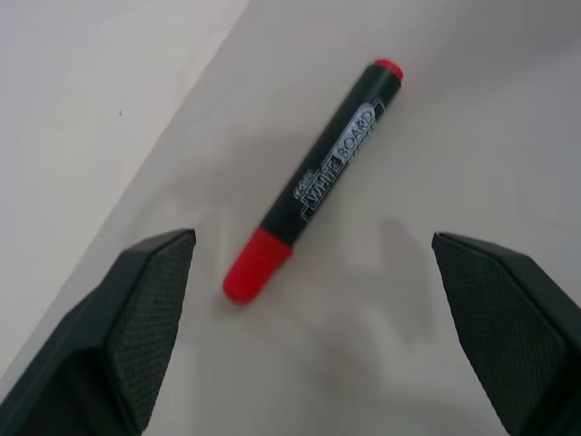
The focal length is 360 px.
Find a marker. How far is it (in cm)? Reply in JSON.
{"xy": [349, 127], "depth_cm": 16.8}
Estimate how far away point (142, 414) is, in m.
0.068
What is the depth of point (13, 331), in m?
0.253
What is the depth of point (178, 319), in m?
0.088
